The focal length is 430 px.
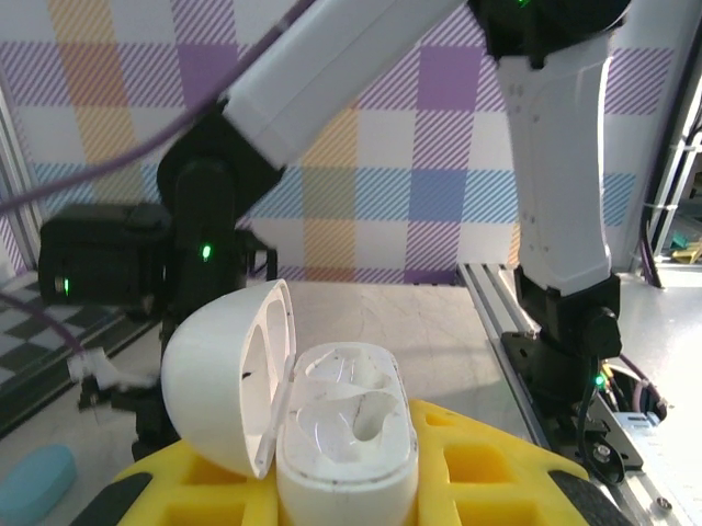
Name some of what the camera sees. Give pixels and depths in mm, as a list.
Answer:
- white charging case (346, 427): 64 mm

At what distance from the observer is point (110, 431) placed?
40.2 centimetres

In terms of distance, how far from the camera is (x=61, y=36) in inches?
24.39

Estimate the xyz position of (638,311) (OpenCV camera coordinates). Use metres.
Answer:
(0.420, 0.068, 0.609)

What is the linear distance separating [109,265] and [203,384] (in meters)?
0.248

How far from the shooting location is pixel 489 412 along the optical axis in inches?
16.91

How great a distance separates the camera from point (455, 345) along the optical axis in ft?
1.738

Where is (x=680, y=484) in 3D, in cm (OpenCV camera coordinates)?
(28.1, 18.5, 35.8)

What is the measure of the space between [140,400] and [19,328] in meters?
0.321

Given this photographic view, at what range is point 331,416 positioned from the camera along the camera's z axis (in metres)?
0.066

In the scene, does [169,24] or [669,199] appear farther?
[669,199]

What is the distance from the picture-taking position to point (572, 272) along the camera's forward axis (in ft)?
1.165

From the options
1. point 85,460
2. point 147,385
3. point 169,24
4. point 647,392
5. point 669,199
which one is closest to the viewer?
point 147,385

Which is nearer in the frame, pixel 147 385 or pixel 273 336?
pixel 273 336

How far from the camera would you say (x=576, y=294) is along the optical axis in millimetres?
364

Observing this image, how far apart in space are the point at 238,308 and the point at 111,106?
72.7 cm

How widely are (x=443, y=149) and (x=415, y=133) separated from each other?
52 millimetres

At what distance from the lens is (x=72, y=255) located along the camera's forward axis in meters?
0.265
